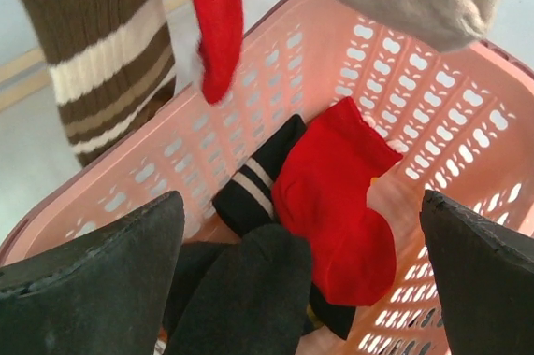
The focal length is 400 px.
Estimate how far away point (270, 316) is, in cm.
28.8
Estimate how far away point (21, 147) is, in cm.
38.2
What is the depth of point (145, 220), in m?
0.114
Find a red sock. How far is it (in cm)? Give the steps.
Pixel: (340, 156)
Opposite edges: (330, 303), (340, 101)
Size in the image = √((340 - 330)² + (303 - 101)²) = 202 px
Physical size ≈ 16.9 cm
Depth = focal length × physical size / size in the image = 400 × 16.9 / 202 = 33.5 cm
